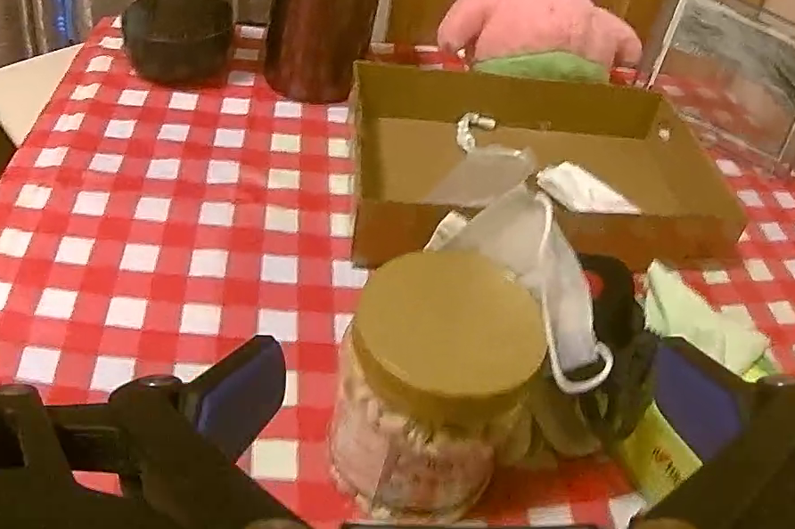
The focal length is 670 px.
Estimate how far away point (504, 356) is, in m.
0.30
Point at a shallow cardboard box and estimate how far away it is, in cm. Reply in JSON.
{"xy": [628, 137], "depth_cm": 73.3}
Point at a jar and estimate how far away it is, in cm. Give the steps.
Pixel: (445, 342)
Endpoints: (339, 375), (525, 398)
Apparent size = sqrt((525 - 339)**2 + (398 - 375)**2) = 187 px
Real size ~ 8.9 cm
Depth = focal length * real size / apparent size = 670 * 8.9 / 187 = 31.9 cm
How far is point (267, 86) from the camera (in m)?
0.68
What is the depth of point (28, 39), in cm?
149.4
